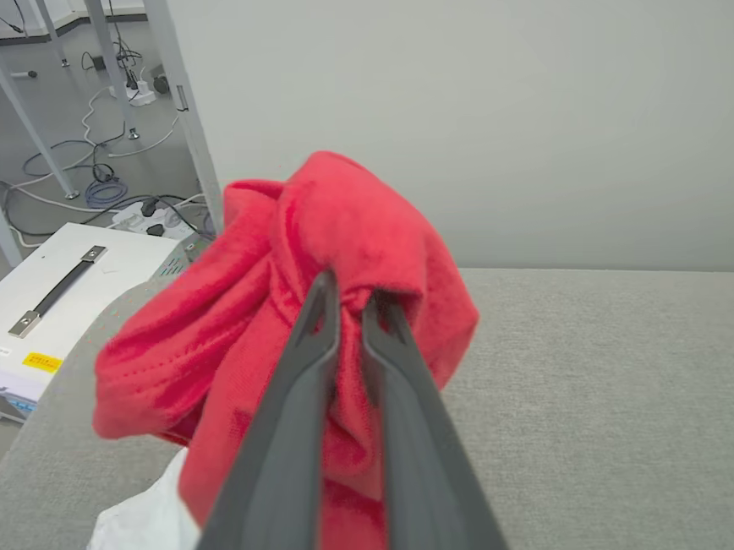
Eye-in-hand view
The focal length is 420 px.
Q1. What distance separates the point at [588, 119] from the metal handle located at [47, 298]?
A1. Roughly 80.4 cm.

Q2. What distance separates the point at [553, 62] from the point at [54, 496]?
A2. Roughly 58.5 cm.

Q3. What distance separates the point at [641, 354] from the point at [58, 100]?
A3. Roughly 212.5 cm.

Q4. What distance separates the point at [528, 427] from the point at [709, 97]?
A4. Roughly 43.9 cm.

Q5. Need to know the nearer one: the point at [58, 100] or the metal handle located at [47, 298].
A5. The metal handle located at [47, 298].

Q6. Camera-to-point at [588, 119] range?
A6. Roughly 49.0 cm.

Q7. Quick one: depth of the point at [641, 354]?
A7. Roughly 33.3 cm.

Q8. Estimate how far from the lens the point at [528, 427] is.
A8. Roughly 28.7 cm.

